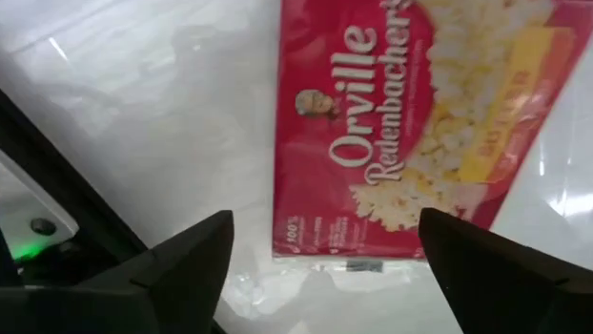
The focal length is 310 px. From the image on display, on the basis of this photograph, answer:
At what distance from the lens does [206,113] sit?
0.122 metres

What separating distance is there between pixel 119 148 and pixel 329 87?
0.091 meters

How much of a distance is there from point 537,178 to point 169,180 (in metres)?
0.171

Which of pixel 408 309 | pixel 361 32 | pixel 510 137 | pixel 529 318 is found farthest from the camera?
pixel 408 309

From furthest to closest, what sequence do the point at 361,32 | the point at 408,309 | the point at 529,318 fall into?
the point at 408,309, the point at 361,32, the point at 529,318

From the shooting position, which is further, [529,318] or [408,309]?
[408,309]

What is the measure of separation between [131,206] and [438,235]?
132 mm

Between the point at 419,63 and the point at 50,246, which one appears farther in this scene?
the point at 50,246

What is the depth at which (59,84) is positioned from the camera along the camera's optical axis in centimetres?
11.4

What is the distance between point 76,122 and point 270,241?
0.100 meters

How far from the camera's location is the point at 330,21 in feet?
0.313

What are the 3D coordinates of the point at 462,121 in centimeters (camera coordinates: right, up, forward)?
(6.1, 1.7, 11.3)

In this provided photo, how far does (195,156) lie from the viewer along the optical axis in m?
0.132

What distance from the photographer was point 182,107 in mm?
121

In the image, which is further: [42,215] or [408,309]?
[408,309]

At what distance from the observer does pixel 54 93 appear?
116 millimetres

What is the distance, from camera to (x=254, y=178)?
0.457ft

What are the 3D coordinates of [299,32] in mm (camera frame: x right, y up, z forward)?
(1, 42, 97)

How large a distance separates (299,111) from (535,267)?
0.260ft

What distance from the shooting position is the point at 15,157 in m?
0.116

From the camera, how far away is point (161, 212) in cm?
14.8

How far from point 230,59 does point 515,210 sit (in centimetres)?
15.3

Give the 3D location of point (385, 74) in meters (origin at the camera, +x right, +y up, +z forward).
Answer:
(0.030, 0.031, 0.104)
